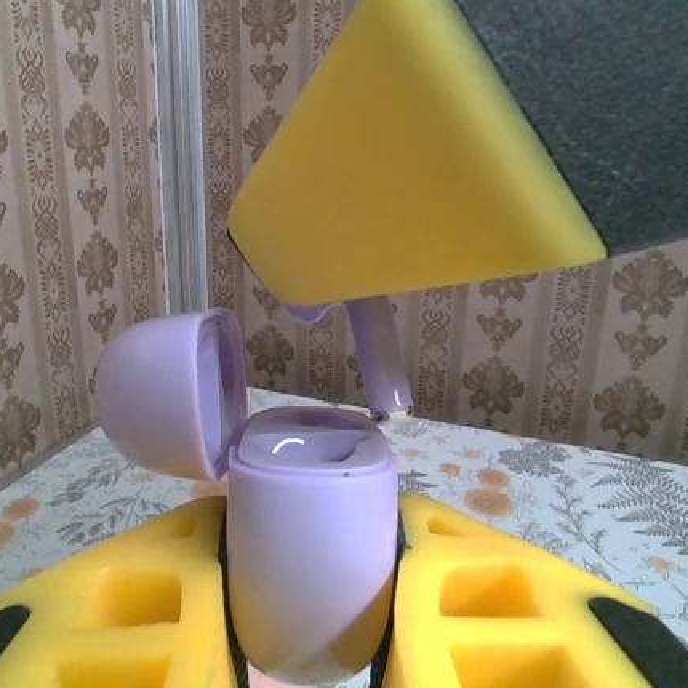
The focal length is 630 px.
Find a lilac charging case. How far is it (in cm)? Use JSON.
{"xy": [312, 511], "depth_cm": 6.5}
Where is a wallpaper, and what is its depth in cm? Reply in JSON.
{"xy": [661, 352], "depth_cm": 63.4}
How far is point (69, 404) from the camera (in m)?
0.67
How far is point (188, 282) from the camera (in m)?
0.82
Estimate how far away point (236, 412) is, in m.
0.08
